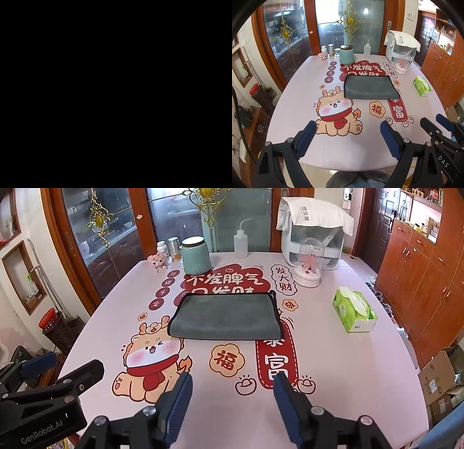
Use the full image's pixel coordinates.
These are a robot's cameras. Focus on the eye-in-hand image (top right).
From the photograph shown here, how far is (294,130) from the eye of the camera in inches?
13.32

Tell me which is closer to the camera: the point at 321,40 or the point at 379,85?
the point at 379,85

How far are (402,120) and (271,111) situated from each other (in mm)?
1666

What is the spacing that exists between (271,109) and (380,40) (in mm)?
1803

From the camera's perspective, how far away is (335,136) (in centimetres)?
32.8

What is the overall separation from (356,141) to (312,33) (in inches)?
35.48

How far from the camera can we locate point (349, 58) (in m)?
0.599

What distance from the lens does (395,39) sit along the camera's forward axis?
482mm

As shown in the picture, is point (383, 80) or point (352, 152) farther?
point (383, 80)

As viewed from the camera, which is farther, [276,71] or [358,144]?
[276,71]

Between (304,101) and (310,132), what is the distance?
39.5cm

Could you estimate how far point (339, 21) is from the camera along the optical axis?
56.3cm

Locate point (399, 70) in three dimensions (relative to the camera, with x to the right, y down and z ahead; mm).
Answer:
(396, -209, 571)

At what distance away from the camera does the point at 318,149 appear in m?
0.294

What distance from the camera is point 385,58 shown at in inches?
29.01

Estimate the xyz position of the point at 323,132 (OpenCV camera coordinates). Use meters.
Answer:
(-0.099, 0.142, 0.338)

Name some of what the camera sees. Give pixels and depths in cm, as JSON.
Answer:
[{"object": "desk", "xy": [292, 110], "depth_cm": 40.4}, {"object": "grey towel", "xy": [370, 88], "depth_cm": 47.4}, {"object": "printed cartoon deer", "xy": [337, 112], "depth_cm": 39.6}]

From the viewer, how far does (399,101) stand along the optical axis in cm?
42.6
